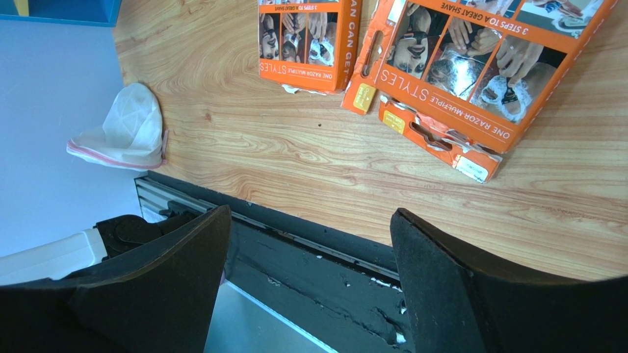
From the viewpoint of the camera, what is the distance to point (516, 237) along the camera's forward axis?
21.2 centimetres

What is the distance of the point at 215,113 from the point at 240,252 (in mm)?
210

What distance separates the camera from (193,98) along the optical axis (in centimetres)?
47.5

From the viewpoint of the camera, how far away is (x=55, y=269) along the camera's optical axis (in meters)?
0.416

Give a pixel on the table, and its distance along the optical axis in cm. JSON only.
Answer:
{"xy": [295, 154], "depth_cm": 34.7}

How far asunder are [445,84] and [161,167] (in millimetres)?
585

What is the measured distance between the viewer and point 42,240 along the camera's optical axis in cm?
66.2

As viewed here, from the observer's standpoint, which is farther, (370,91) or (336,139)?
(336,139)

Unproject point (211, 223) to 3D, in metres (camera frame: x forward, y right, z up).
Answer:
(0.124, -0.038, -0.019)

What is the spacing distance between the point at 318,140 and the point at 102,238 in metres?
0.364

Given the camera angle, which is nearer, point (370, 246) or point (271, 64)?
point (271, 64)

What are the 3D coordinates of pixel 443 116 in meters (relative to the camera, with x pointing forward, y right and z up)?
(0.201, 0.085, 0.038)

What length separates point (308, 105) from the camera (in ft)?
1.036

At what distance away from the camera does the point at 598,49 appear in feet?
0.534

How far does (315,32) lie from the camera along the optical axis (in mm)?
256

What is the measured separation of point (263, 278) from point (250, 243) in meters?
0.053

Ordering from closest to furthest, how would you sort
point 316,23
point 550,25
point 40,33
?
point 550,25, point 316,23, point 40,33

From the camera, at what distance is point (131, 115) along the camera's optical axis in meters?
0.570
